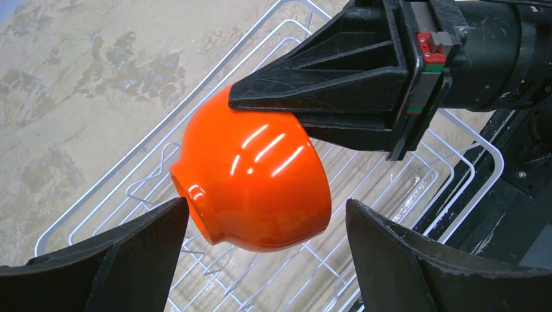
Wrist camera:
On which side, left or right, of the fingers is the rack at [299, 279]?
right

Is the orange bowl at [248, 175] left or right of the gripper, and by how much, in cm? Count left as positive.
+0.7

If the end effector travels 10 cm straight along where it's pointed, does it stop short of the rack at [299, 279]?
No

